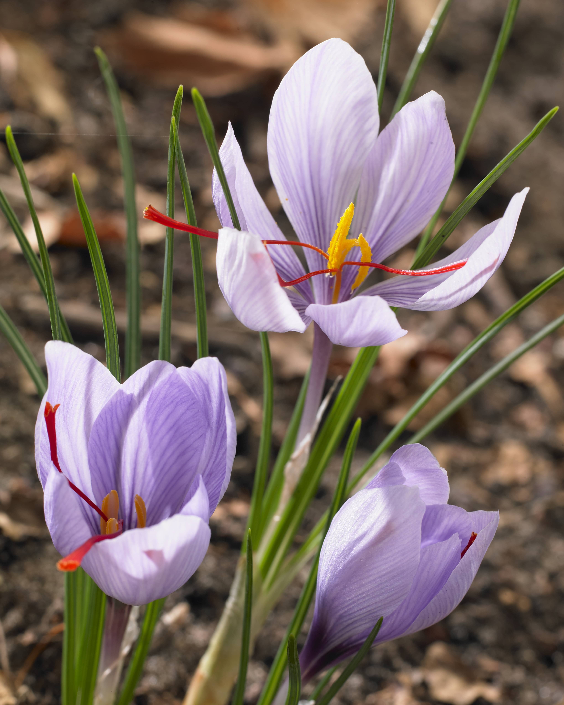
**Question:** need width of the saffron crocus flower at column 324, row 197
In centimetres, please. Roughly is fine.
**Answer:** 5

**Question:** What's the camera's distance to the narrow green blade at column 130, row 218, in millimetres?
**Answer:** 196

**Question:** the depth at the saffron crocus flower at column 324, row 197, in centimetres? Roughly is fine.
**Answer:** 17

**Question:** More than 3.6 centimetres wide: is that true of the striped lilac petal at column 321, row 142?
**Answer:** no

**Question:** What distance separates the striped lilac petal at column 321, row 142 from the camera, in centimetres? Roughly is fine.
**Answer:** 16

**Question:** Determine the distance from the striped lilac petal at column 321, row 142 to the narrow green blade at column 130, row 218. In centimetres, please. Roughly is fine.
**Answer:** 5

